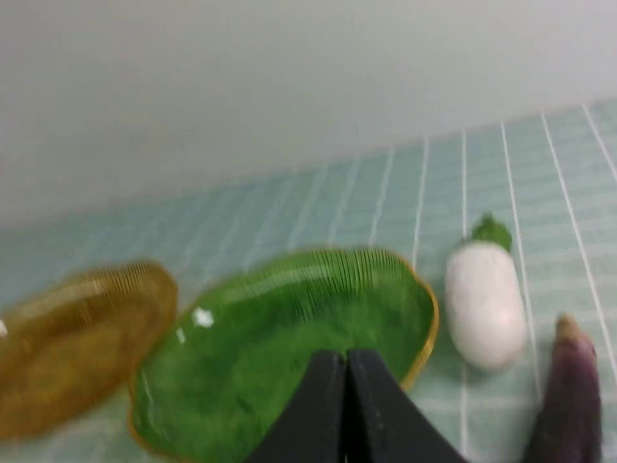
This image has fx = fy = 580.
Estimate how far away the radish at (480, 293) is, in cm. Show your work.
Real span ≈ 5.5 cm
Opposite edges: (445, 300), (519, 286)
Apparent span = √((519 - 445)² + (300 - 286)²) = 75 px
Distance from the camera = focal length × real span / apparent span = 580 × 5.5 / 75 = 42.5 cm
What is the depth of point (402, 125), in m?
0.781
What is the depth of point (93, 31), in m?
0.786
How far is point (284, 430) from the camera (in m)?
0.084
